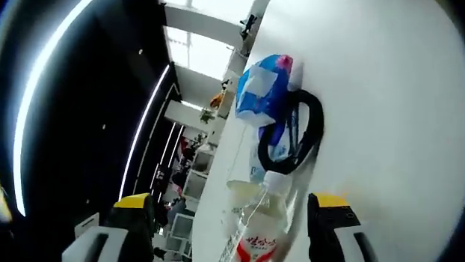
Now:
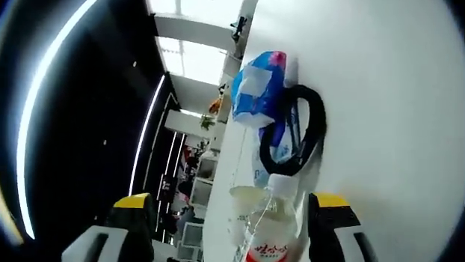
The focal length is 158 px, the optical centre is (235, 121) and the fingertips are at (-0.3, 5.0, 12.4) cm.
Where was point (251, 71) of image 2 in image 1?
[258, 71]
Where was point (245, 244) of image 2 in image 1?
[237, 234]
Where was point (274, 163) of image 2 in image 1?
[271, 161]
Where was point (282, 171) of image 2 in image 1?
[278, 169]
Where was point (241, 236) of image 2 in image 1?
[234, 227]
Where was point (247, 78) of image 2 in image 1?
[253, 77]
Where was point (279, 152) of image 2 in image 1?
[277, 151]
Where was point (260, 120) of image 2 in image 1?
[262, 120]
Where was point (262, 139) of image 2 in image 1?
[262, 138]
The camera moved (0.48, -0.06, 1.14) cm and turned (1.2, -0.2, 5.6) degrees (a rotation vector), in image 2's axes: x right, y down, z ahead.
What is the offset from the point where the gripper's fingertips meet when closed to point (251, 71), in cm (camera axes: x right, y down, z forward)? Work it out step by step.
In image 1: (258, 71)
Lens distortion: small
With the camera's turn undone = (258, 71) rotated by (-1.2, 0.2, -5.6) degrees = (254, 73)
Disparity in x = 254 − 251 = 3 px, too small to triangulate
Depth ≈ 27.4 cm
Right of the camera ≈ 3.0 cm
Down from the camera ≈ -9.0 cm
From the fingertips = (right, down, depth) − fingertips = (3.0, -9.0, 27.4) − (-0.3, 5.0, 12.4) = (3.3, -14.0, 15.0) cm
Would closing now pinch that exact spot? no
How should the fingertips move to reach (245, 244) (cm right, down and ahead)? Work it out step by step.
In image 1: (237, 234)
Lens distortion: too large to triangulate
Depth ≈ 13.7 cm
Right of the camera ≈ 1.2 cm
Down from the camera ≈ 13.7 cm
From the fingertips = (right, down, depth) − fingertips = (1.2, 13.7, 13.7) − (-0.3, 5.0, 12.4) = (1.5, 8.7, 1.3) cm
Would closing now pinch that exact spot? no
